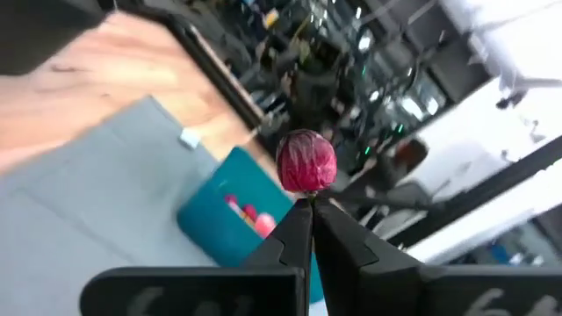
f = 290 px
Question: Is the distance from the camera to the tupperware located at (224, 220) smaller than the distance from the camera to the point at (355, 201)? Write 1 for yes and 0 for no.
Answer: 1

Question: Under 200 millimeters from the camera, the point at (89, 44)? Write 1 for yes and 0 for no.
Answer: 0

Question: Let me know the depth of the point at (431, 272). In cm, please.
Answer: Estimated at 3.5 centimeters.

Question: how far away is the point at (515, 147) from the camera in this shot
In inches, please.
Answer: Depth: 137.7 inches.

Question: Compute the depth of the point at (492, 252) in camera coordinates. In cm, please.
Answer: Maybe 397.6 centimeters.

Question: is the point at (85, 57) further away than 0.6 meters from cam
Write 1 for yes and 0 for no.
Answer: 0

